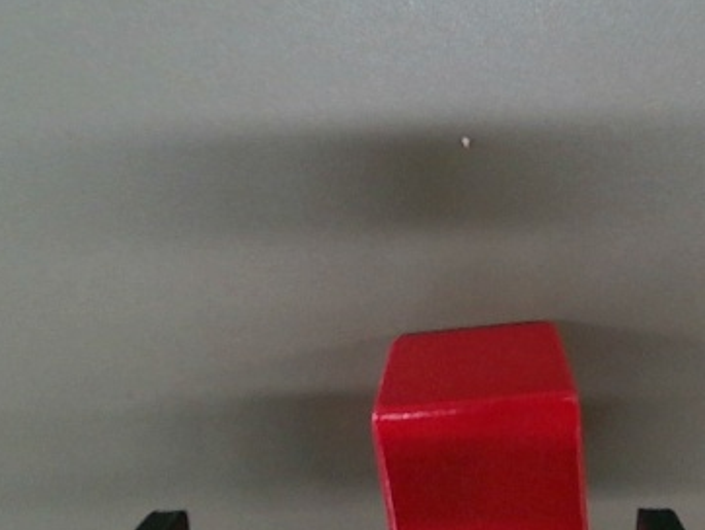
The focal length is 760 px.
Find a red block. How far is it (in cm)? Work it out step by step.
Position in the image: (476, 410)
Edge pixels: (378, 460), (579, 442)
Apparent size = √((579 - 378)² + (460 - 442)²) = 202 px
Real size ≈ 5.0 cm
Depth = focal length · real size / apparent size = 760 · 5.0 / 202 = 18.8 cm
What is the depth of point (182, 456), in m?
0.241
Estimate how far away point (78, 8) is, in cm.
20.5
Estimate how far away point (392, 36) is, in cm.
20.6
